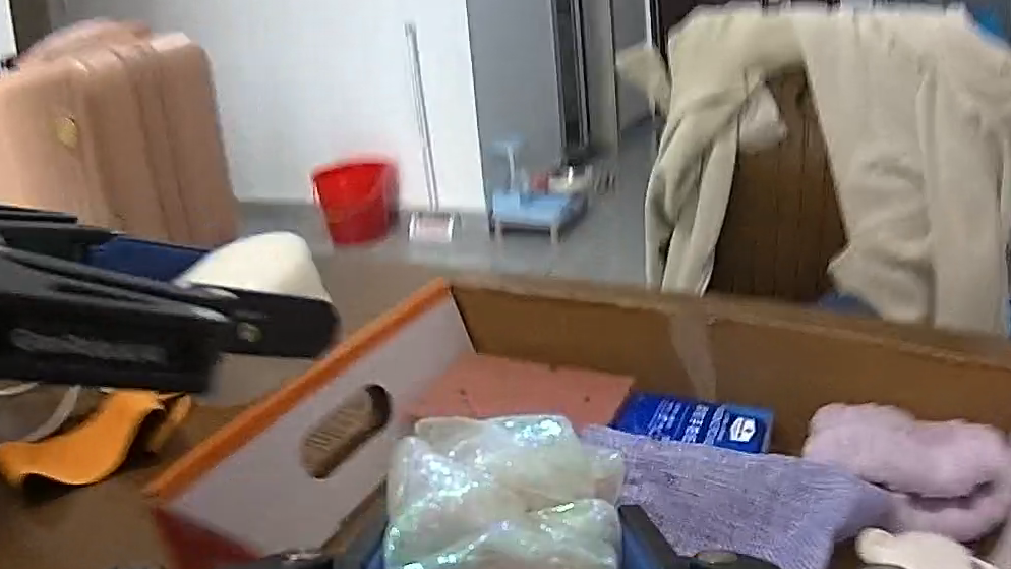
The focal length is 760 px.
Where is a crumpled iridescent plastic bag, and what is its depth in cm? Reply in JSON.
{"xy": [497, 556], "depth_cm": 11.7}
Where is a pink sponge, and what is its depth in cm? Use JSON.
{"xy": [530, 393], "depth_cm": 39.1}
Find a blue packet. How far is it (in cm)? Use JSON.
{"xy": [698, 417], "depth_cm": 36.4}
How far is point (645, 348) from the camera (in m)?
0.395
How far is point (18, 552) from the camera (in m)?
0.344
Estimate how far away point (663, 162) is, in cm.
100.3
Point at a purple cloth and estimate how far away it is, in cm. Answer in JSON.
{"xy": [731, 506], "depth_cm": 28.7}
